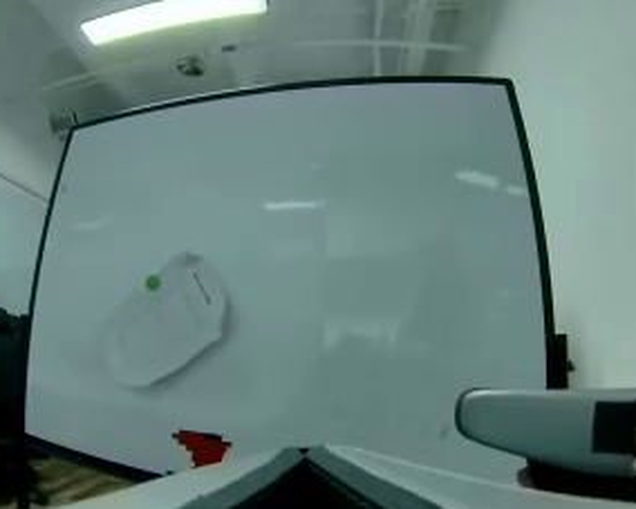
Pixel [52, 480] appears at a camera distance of 1826 millimeters.
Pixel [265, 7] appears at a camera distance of 1697 millimeters.
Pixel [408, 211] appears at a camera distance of 646 millimeters.
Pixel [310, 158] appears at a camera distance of 708 millimeters.
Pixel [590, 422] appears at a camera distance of 98 millimeters.
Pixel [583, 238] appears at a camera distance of 1187 millimeters.
